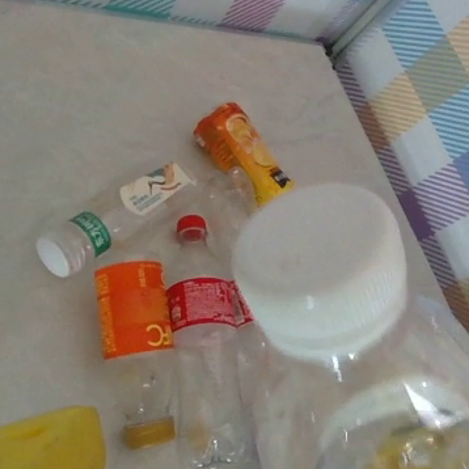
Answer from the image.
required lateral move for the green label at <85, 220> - Left
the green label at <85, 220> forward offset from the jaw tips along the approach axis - 33.2 centimetres
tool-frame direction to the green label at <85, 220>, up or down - Down
